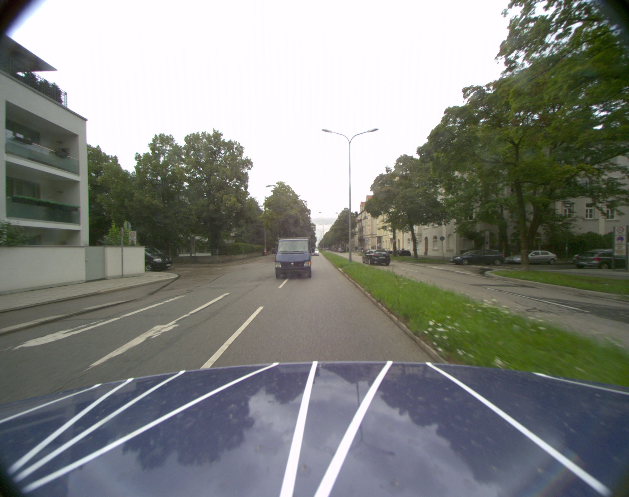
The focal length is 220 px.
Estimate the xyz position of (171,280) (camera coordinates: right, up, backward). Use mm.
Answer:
(-8223, -1687, -12637)

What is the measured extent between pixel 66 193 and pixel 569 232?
4932 cm

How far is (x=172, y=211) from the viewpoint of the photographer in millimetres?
21581

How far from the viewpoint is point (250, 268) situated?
751 inches

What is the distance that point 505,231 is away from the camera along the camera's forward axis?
25.6 metres

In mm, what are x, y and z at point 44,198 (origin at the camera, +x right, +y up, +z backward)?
(-15374, 2967, -12532)

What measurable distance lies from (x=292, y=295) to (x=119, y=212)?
2220 centimetres

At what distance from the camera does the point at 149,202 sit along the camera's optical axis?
63.4 ft

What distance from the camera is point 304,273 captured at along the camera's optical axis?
1100 cm

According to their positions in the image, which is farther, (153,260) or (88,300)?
(153,260)

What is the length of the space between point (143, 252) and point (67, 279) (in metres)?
4.18

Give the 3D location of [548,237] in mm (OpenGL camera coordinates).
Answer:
(27030, 1531, -25687)

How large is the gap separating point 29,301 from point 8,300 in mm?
835

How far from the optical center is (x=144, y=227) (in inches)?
870

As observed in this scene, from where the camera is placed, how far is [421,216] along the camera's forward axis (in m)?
23.9

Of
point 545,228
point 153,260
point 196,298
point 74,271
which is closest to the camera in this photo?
point 196,298

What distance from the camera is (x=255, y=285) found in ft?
33.4

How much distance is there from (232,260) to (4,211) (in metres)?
18.0

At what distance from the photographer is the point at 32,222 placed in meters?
10.8

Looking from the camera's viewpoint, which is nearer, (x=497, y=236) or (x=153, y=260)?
(x=153, y=260)

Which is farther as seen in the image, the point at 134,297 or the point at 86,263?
the point at 86,263

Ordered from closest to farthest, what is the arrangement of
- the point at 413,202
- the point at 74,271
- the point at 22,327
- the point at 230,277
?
the point at 22,327 < the point at 74,271 < the point at 230,277 < the point at 413,202

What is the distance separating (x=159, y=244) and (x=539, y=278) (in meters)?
31.7
